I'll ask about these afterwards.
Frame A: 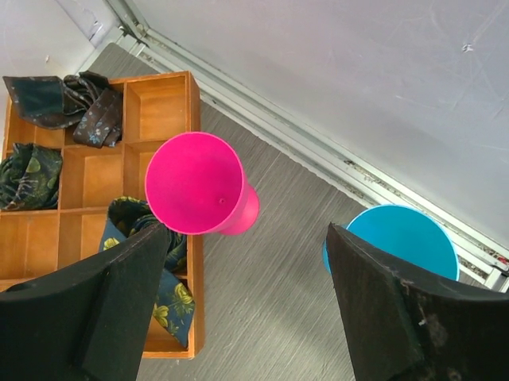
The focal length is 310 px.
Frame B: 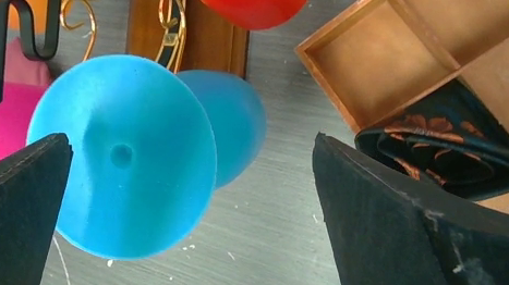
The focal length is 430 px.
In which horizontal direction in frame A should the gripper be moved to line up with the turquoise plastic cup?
right
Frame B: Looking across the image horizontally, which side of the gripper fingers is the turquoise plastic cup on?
left
